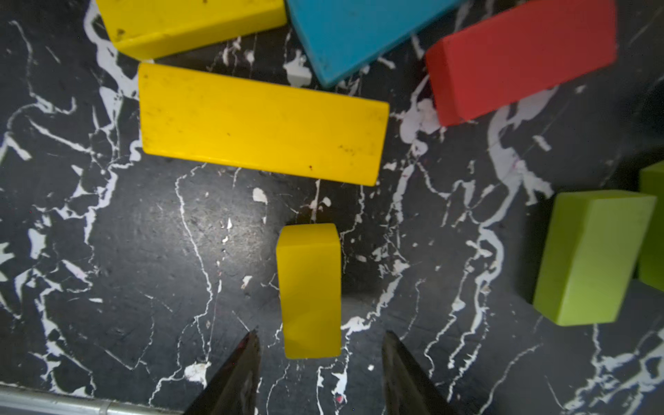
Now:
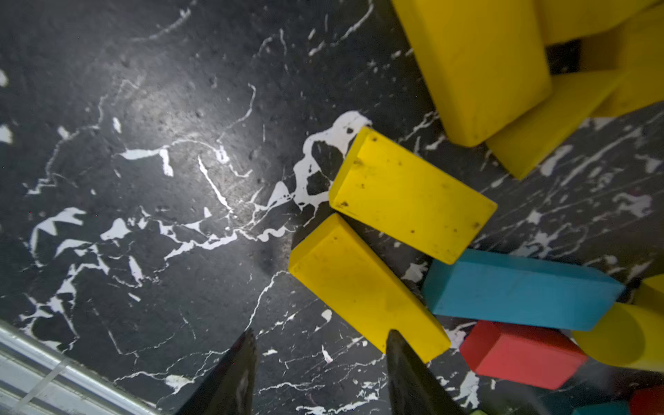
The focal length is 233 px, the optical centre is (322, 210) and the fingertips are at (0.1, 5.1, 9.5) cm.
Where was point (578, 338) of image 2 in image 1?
out of view
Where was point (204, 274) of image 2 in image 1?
[126, 234]
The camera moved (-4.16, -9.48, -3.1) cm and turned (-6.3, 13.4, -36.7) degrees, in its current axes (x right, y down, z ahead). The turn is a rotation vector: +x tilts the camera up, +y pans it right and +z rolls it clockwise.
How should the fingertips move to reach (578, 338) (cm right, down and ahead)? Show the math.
Same point in image 1: out of view, so can't triangulate
Estimated depth ≈ 13.0 cm
Right of the camera ≈ 14.4 cm
Down from the camera ≈ 6.7 cm
From the fingertips = (right, down, depth) − fingertips = (14.4, 6.7, 13.0) − (0.1, 5.1, 9.5) = (14.3, 1.6, 3.5) cm
Would the fingertips close on that exact spot? no
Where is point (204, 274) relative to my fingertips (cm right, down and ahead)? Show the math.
Same point in image 1: (126, 234)
Lens distortion: small
Corrected for the turn = (126, 234) rotated by (6.3, -13.4, 36.7) degrees = (47, 33)
Parallax in y = 33 − 274 = -241 px
Pixels from centre = 33 − 210 = -177 px
Depth = (focal length × move down − pixels from centre × move ahead) / parallax = (233 × (-9.48) − (-177) × (-3.1)) / (-241) = (-2208.84 − 548.7) / (-241) = -2757.54 / (-241) = 11.4 cm
Right of the camera ≈ -5.7 cm
Down from the camera ≈ 2.9 cm
From the fingertips = (right, down, depth) − fingertips = (-5.7, 2.9, 11.4) − (0.1, 5.1, 9.5) = (-5.8, -2.2, 1.9) cm
Would the fingertips close on that exact spot? no
